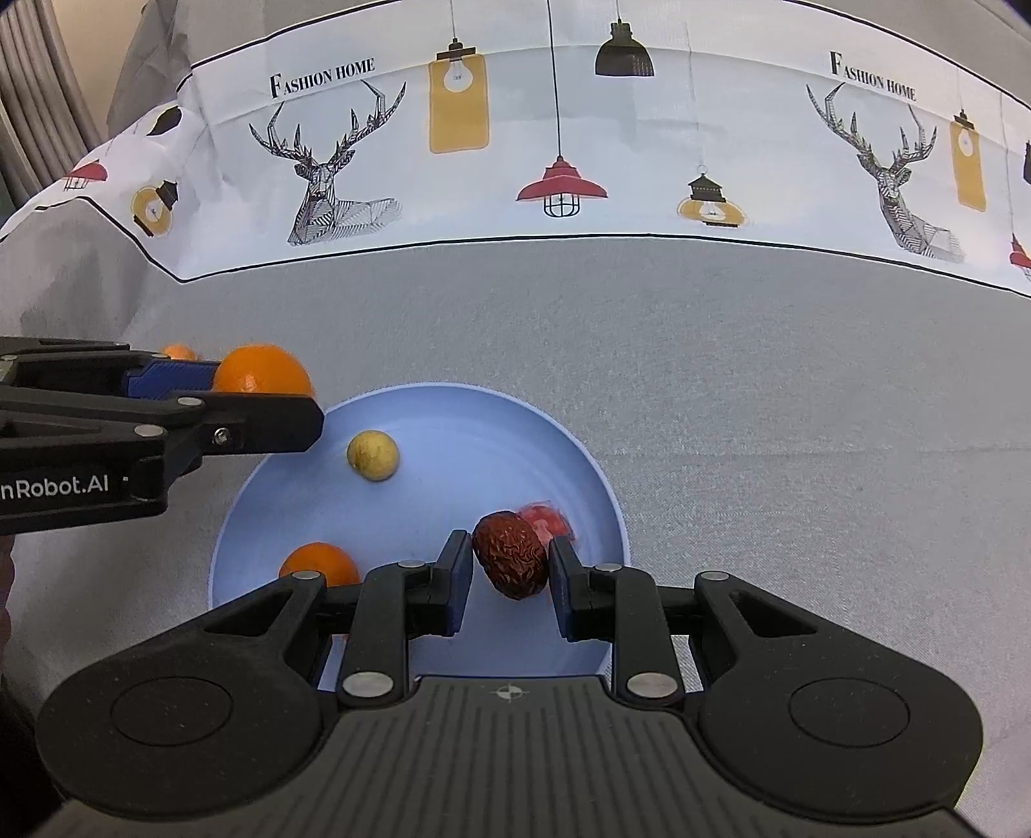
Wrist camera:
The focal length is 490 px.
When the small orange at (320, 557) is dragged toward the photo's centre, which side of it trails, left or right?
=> Left
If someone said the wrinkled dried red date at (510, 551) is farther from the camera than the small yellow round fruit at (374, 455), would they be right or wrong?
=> Wrong
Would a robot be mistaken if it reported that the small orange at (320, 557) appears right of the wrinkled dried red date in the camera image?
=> Yes
